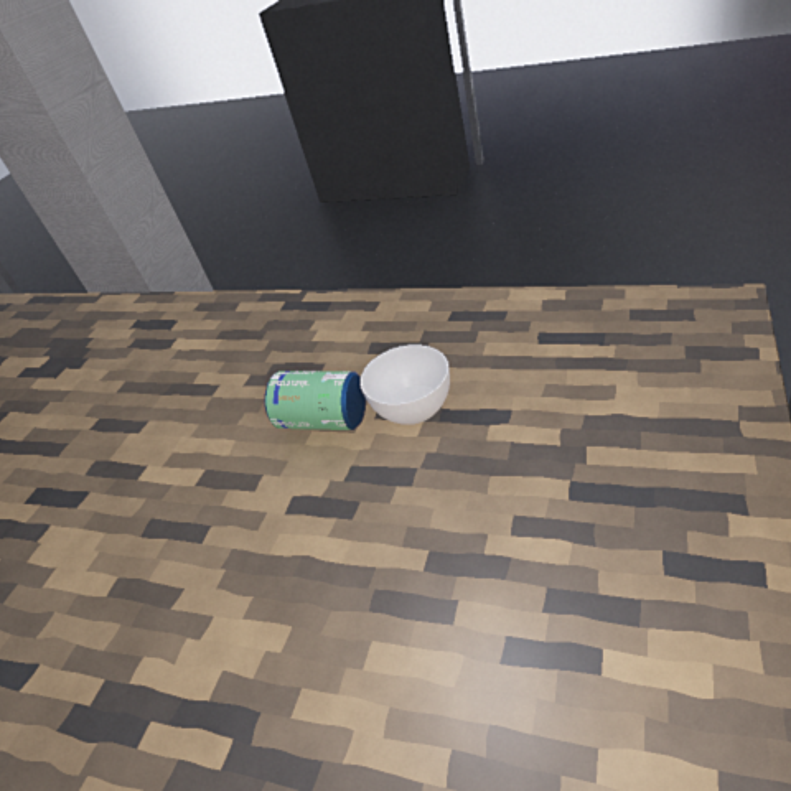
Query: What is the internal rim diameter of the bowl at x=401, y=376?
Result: approx. 4.2 in
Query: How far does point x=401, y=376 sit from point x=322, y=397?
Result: approx. 4.7 in
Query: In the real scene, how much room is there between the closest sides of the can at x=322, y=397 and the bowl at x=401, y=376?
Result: approx. 0.3 in
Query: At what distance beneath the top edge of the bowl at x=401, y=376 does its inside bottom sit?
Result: approx. 2.1 in
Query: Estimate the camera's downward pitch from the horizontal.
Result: approx. 40 deg
